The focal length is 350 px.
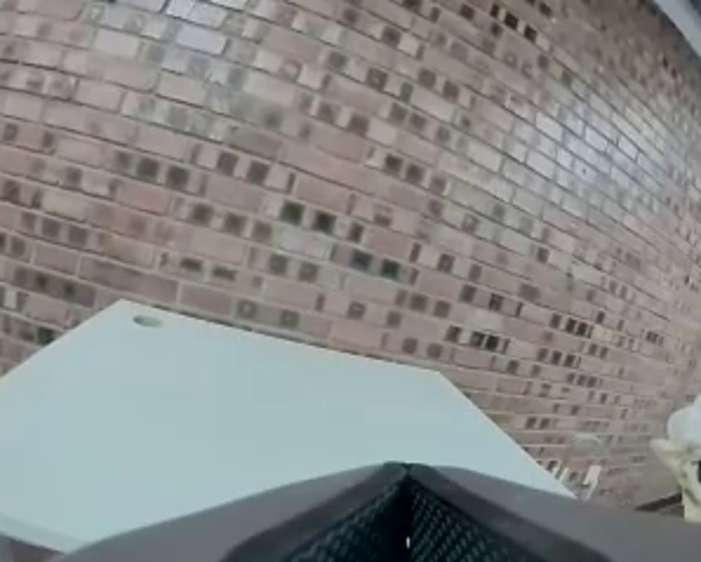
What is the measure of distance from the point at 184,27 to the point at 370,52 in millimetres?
424

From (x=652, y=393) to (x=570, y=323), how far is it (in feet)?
2.597

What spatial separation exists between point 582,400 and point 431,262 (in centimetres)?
85.5

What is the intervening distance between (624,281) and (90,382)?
4.908 feet

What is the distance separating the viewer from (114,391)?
41.2 centimetres

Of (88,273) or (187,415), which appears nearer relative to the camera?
(187,415)

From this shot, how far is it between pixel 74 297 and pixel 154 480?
61.5 cm

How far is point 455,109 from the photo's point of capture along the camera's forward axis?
2.702 ft

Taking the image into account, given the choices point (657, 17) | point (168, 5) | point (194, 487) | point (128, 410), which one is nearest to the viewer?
point (194, 487)

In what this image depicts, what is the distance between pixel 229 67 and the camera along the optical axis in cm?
70.0

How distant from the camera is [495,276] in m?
0.931

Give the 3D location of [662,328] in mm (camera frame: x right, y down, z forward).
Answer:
(1334, 202, 1176)

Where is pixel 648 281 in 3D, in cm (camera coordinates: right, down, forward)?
(115.4, -0.5, 109.8)

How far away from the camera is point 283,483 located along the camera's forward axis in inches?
14.03

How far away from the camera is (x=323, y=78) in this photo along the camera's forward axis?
2.452 feet

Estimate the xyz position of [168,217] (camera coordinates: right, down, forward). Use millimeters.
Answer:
(-395, -137, 732)

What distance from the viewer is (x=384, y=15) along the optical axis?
0.744m

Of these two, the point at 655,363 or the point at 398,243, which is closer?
the point at 398,243

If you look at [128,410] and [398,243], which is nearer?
[128,410]

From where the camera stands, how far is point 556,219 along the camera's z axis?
3.106 feet

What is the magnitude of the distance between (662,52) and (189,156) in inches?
67.48

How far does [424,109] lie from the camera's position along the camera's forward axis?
80.9 centimetres

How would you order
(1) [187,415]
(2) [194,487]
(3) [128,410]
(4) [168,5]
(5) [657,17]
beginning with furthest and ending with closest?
(5) [657,17], (4) [168,5], (1) [187,415], (3) [128,410], (2) [194,487]
